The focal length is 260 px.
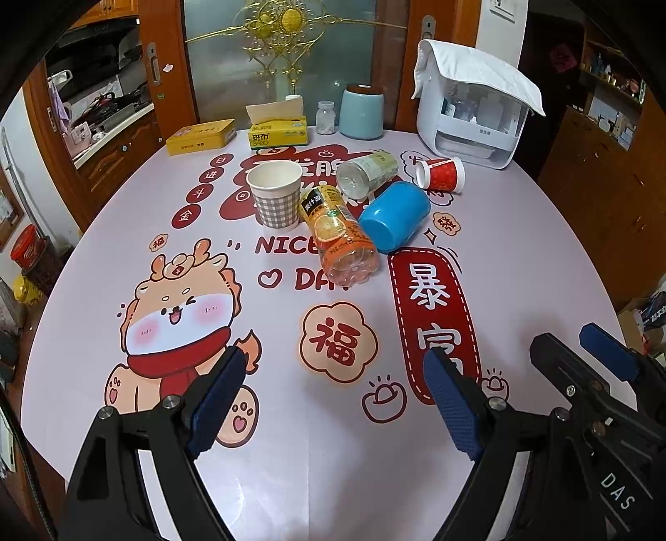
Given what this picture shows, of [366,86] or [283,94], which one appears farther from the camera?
[283,94]

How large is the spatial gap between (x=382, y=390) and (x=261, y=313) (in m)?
0.15

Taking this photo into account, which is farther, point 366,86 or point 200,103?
point 200,103

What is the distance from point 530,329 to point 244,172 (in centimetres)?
56.5

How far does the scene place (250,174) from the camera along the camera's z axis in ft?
1.00

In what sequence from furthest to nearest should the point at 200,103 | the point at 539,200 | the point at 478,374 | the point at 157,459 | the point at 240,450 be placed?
1. the point at 200,103
2. the point at 539,200
3. the point at 478,374
4. the point at 240,450
5. the point at 157,459

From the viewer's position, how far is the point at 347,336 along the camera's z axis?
0.873 ft

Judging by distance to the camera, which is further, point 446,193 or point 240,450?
point 446,193

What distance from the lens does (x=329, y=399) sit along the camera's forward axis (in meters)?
0.23

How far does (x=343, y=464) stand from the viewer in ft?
0.62

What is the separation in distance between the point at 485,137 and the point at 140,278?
2.427 ft

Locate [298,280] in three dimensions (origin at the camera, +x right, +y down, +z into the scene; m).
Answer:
(-0.039, -0.003, 0.307)

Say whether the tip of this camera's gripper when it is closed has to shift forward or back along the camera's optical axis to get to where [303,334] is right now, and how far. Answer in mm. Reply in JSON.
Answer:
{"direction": "forward", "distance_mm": 136}

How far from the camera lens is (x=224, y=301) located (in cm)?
28.5

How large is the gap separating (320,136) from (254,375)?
57.2 centimetres

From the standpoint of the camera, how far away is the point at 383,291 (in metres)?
0.30

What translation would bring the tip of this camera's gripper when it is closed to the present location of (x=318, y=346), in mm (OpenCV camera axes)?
(-13, 32, 128)

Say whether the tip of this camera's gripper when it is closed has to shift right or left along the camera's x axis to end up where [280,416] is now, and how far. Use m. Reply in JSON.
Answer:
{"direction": "left", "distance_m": 0.048}

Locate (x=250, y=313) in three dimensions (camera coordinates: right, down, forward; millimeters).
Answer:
(-91, 35, 278)

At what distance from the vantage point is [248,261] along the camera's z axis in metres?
0.32

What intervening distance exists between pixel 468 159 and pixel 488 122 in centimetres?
12.0

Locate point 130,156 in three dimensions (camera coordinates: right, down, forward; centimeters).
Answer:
(-125.4, -78.7, 108.6)

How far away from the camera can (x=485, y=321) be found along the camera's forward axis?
27.8 cm

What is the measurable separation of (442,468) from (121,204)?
28.42 inches

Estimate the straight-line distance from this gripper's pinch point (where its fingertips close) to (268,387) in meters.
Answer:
0.14

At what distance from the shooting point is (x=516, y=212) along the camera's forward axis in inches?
16.85

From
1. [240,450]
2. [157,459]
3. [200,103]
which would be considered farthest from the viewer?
[200,103]
